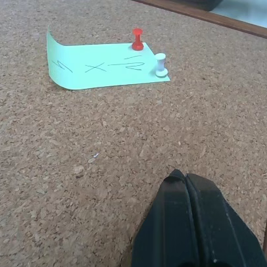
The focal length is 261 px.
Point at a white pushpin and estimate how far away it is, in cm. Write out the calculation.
Pixel: (160, 65)
Opposite edges: (161, 53), (161, 77)
Size in the image = 77 - 53 = 24 px
Actual size ≈ 1.4 cm
Depth = focal length · actual size / size in the image = 261 · 1.4 / 24 = 15.2 cm
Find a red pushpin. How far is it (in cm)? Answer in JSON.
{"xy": [138, 39], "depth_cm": 17.6}
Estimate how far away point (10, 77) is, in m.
0.14
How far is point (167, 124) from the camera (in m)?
0.13
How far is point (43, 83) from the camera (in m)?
0.14
